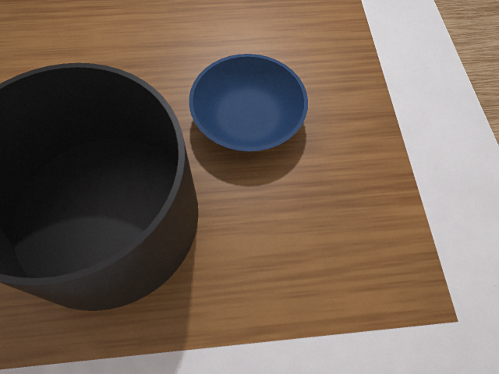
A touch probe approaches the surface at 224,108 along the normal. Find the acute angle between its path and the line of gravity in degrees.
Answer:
1°
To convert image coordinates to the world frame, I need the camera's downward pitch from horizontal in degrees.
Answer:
65°
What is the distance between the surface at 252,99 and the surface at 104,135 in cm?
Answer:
12.0 centimeters
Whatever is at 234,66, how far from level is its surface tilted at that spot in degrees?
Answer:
55°
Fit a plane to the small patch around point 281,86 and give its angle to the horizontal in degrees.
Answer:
46°
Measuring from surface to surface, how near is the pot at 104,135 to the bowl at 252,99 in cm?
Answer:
2.3 centimeters
